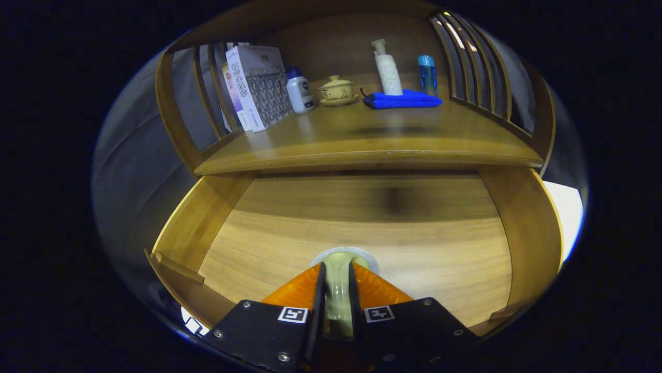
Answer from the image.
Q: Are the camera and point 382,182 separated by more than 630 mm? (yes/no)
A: no
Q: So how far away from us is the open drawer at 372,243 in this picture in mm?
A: 193 mm
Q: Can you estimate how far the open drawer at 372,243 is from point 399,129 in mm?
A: 156 mm
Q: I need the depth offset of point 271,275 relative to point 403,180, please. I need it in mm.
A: -88 mm
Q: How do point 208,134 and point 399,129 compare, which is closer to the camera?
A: point 399,129
